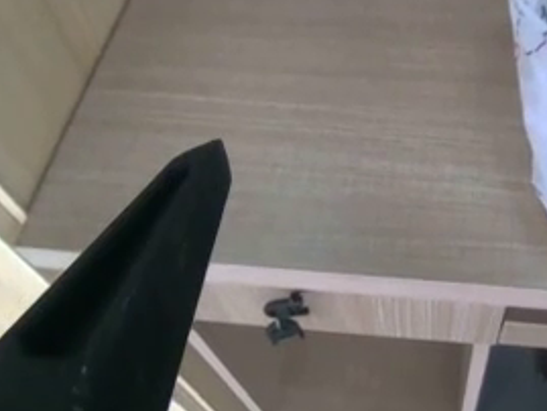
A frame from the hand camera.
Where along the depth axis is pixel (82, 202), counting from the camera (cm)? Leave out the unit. 46.9
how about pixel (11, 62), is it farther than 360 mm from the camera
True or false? True
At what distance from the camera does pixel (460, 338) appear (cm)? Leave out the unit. 50.5
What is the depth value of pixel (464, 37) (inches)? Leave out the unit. 19.6
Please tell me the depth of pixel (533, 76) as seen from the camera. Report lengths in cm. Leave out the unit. 37.0
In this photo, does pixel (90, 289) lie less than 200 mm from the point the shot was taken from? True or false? True
